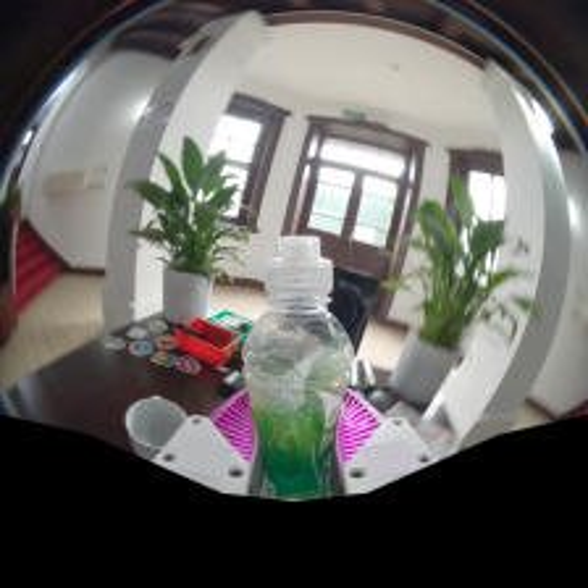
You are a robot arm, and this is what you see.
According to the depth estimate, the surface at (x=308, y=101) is 2.6 m from the camera.
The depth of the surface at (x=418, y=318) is 3.0 m.
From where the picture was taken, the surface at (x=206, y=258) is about 0.6 m away.
